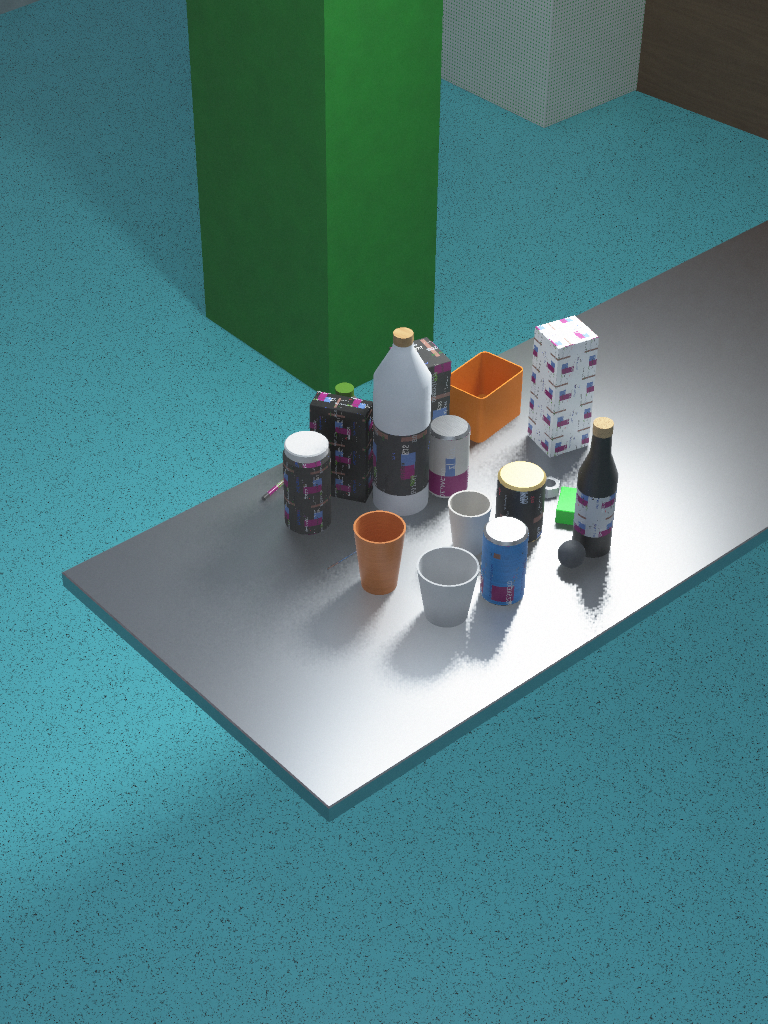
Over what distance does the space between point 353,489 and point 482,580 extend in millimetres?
302

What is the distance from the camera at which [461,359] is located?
449.7cm

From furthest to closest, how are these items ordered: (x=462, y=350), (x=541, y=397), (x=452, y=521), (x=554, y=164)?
(x=554, y=164)
(x=462, y=350)
(x=541, y=397)
(x=452, y=521)

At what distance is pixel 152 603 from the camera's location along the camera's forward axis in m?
2.649

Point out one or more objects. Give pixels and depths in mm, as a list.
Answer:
- can [448, 455]: 2793 mm
- box [346, 442]: 2778 mm

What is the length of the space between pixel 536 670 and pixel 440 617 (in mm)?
162

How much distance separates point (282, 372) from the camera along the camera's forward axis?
4.445 metres

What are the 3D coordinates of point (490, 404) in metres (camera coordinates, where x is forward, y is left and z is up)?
(2.940, -0.174, 0.176)

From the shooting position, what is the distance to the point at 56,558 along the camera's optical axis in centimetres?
387.5

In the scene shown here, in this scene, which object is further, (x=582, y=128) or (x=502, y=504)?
(x=582, y=128)

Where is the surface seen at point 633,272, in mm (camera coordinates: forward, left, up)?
(4835, -671, 644)

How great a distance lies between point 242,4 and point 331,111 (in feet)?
1.059

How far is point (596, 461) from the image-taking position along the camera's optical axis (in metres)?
2.643

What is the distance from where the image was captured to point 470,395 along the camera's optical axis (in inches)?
115.17

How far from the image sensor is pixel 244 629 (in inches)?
102.58

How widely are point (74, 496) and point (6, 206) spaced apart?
1.389 meters

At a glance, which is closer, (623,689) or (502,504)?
(502,504)

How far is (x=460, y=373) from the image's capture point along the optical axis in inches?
117.91
